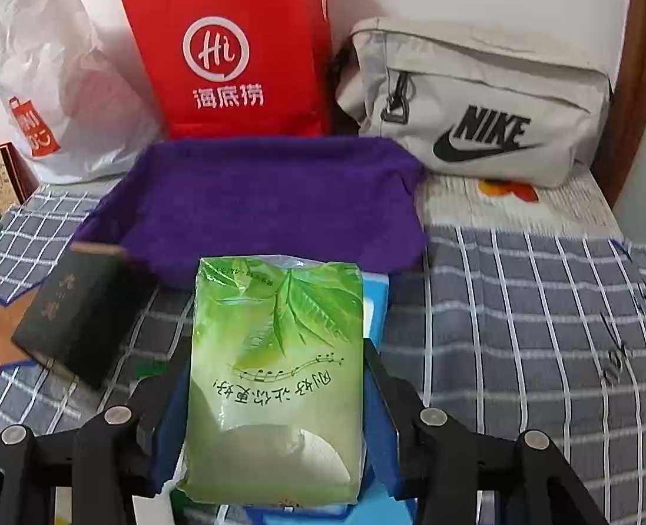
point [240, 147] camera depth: 43.2 centimetres.
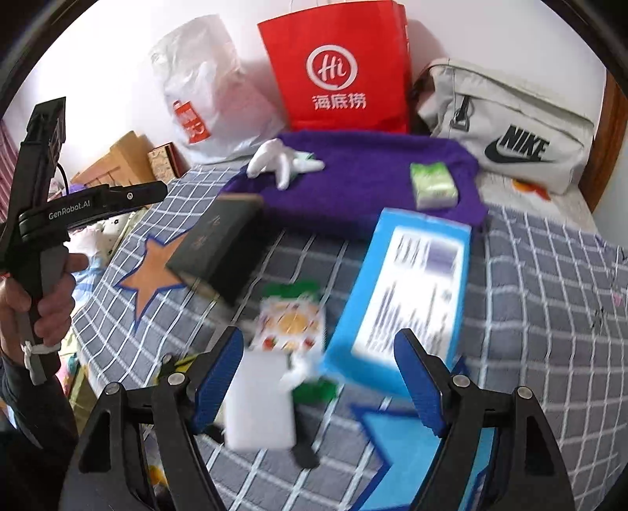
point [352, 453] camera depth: 15.3 centimetres.
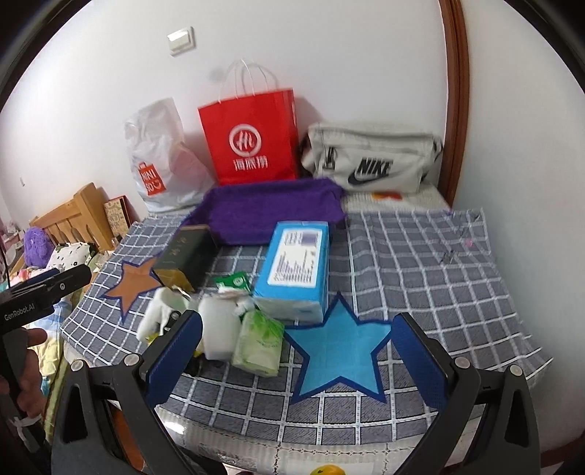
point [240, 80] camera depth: 49.5 centimetres.
